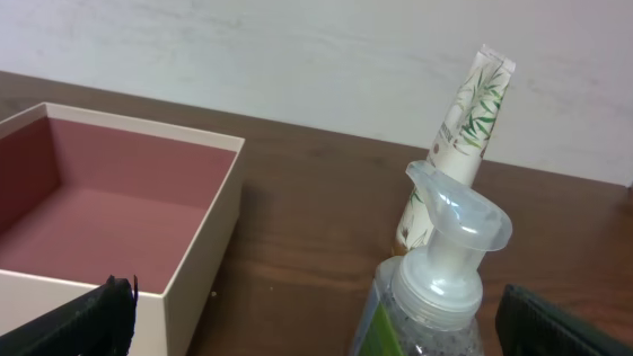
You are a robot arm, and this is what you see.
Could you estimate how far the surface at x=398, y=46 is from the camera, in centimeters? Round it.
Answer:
~54 cm
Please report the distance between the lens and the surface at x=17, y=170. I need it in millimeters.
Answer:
~313 mm
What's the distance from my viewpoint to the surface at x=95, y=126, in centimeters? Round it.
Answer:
~34 cm
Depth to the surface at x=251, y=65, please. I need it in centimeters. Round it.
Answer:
~57 cm
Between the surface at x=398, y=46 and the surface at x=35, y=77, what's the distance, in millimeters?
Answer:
~592 mm
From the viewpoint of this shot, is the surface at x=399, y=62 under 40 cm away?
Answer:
nope
